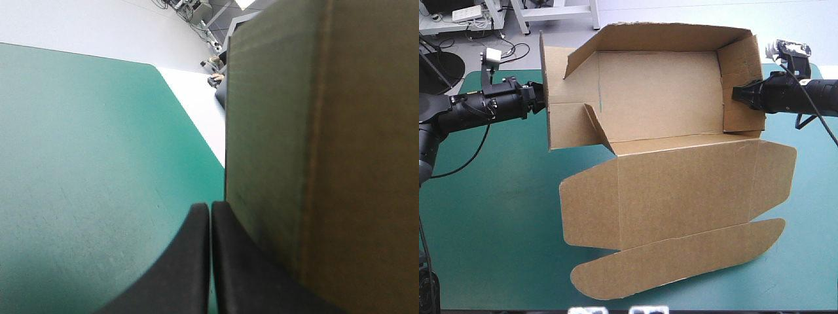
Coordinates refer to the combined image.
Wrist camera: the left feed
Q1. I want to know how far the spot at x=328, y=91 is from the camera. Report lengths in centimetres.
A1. 7.1 cm

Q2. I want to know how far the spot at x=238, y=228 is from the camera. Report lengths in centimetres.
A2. 9.5 cm

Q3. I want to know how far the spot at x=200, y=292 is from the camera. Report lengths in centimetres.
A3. 6.6 cm

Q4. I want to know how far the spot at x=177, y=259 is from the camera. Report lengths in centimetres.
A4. 7.9 cm

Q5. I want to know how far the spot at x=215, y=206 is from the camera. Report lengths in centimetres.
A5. 11.1 cm

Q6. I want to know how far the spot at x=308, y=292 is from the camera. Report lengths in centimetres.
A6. 6.4 cm

